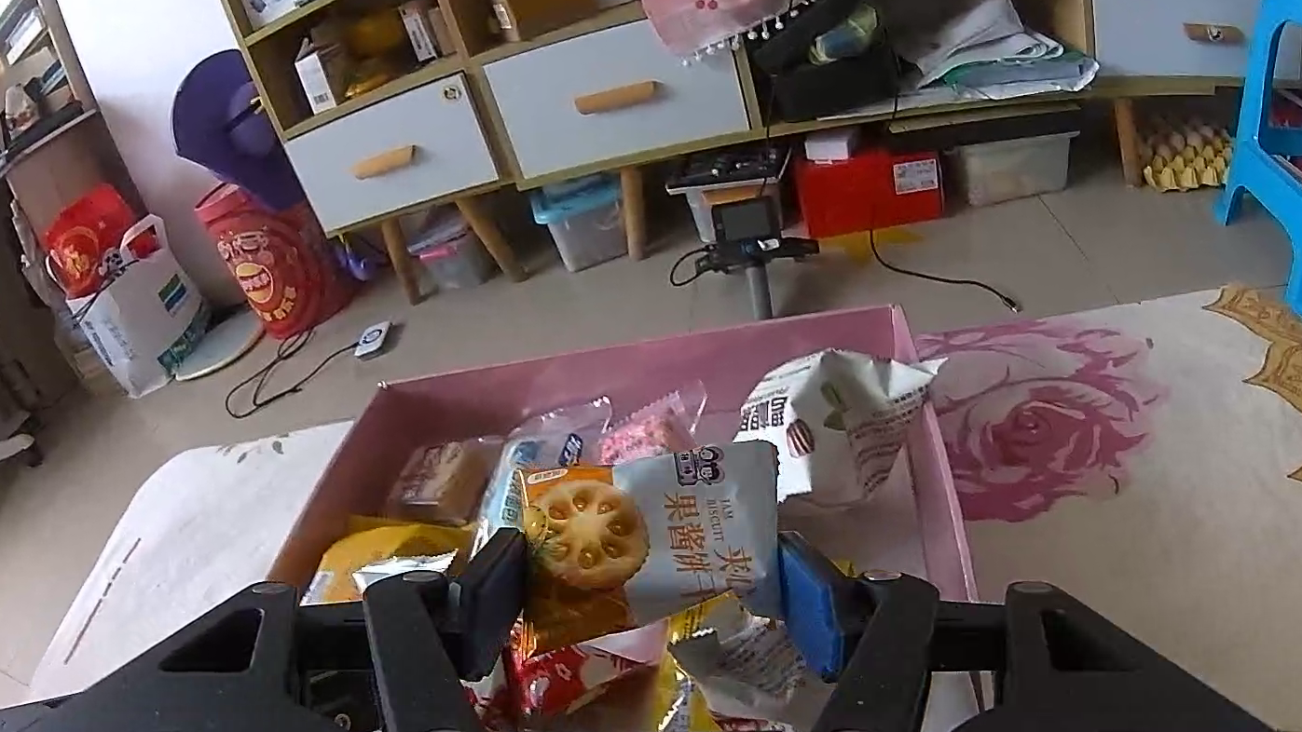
If the jam biscuit packet at pixel [632, 543] had to go to where the white nut packet at pixel [839, 413] is, what would the move be in the camera's left/right, up/down and forward/back directions? Answer in cm. Count right and up and forward as positive. Return JSON.
Answer: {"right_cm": 6.4, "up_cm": 2.1, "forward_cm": 8.9}
Is the white nut packet at pixel [839, 413] over 3cm across? Return JSON.
Answer: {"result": true}
